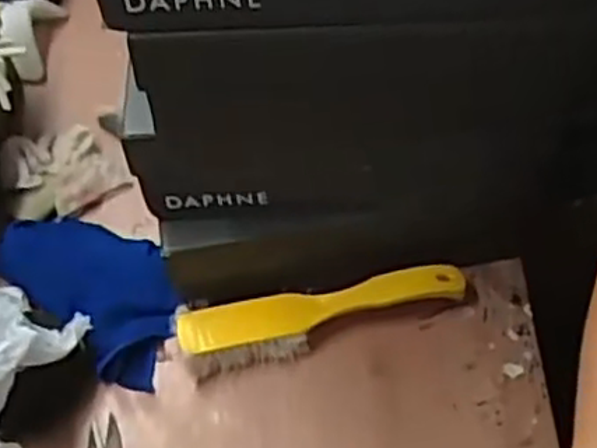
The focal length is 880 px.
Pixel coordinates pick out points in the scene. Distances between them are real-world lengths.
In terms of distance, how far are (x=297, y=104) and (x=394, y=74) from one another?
0.06 m

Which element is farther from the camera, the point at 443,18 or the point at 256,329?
the point at 256,329

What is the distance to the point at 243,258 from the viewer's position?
26.13 inches

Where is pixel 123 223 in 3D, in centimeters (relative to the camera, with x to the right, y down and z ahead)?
(-14.8, 0.0, 77.5)

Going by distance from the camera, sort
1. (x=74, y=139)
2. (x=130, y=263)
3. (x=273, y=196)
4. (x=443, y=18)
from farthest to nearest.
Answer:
(x=74, y=139), (x=130, y=263), (x=273, y=196), (x=443, y=18)

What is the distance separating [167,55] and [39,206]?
1.034 ft

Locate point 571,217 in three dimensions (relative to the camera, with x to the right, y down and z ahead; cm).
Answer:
(34.4, -0.8, 107.5)

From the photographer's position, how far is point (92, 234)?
75.6 cm

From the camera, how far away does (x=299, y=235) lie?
2.155 feet

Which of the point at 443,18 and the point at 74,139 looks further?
the point at 74,139

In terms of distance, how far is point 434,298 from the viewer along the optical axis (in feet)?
2.26

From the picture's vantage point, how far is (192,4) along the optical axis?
1.604 feet

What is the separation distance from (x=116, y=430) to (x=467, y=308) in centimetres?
28.8

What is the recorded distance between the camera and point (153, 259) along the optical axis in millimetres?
735

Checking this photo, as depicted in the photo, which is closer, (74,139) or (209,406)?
(209,406)

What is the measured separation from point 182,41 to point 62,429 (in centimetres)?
31.6

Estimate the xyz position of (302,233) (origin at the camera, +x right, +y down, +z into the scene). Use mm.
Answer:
(4, 7, 656)

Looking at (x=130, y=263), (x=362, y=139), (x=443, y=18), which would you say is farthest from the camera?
(x=130, y=263)

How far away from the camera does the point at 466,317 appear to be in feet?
2.30

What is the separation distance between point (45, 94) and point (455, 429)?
0.51m

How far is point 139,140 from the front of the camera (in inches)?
23.22

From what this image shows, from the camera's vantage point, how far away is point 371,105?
0.55 m

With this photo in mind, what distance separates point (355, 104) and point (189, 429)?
11.01 inches
